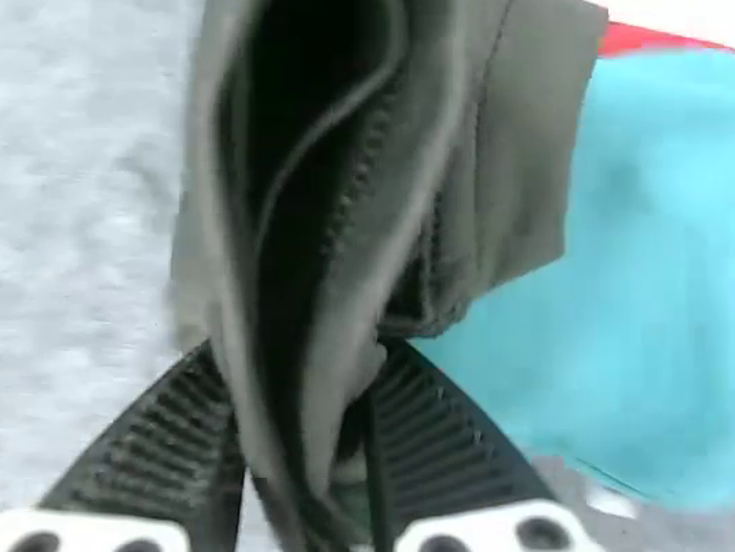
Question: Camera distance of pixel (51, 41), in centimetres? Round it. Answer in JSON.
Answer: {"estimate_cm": 23}

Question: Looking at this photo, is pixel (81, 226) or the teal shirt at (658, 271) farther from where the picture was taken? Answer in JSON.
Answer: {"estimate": "pixel (81, 226)"}

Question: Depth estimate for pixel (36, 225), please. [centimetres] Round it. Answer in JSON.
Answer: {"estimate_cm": 25}

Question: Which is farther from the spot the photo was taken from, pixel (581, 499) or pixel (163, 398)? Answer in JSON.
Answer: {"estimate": "pixel (581, 499)"}

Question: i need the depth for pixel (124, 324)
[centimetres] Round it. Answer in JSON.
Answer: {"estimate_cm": 26}

